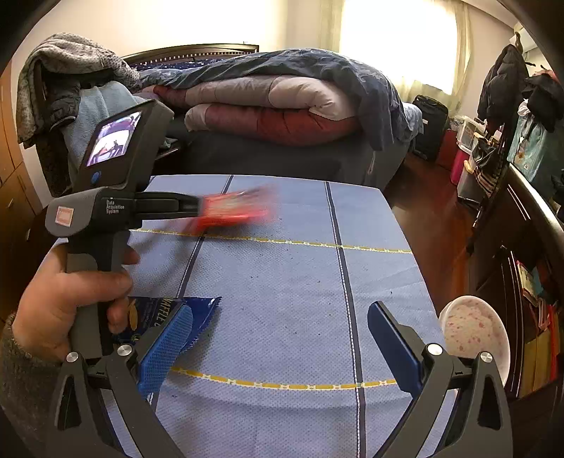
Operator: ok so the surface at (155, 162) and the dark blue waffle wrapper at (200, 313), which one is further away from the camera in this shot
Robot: the surface at (155, 162)
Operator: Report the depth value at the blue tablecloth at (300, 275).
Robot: 21.7 centimeters
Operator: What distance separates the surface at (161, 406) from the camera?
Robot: 11.5 centimeters
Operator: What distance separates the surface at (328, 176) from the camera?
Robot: 43.5 centimeters
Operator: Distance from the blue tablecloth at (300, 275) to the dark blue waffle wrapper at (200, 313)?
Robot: 10.4 centimeters
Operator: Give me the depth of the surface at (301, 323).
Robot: 18.0 centimeters
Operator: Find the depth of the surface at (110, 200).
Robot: 9.1 centimeters
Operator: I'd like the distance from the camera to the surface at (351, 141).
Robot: 42.9 centimeters
